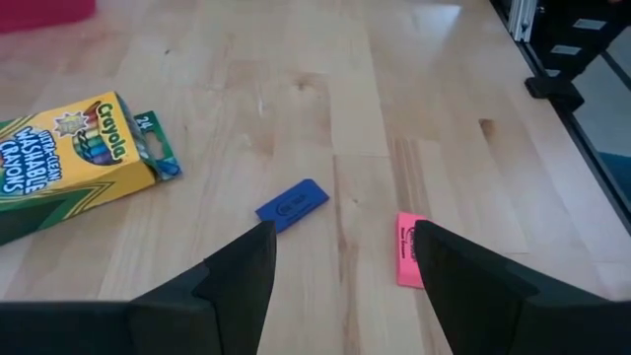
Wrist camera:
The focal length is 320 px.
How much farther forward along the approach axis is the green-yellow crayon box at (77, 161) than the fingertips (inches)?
3.5 inches
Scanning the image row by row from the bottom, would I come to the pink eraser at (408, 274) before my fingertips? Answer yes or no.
yes
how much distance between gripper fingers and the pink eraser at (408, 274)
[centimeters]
11.2 centimeters
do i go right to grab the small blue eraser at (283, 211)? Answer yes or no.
no
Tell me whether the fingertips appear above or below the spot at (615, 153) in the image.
below
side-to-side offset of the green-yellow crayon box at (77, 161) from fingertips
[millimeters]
158 millimeters left
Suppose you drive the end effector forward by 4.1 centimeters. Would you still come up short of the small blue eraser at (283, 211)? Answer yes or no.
yes
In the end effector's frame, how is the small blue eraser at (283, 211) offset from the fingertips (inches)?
1.3 inches left, 1.5 inches down, 3.9 inches forward
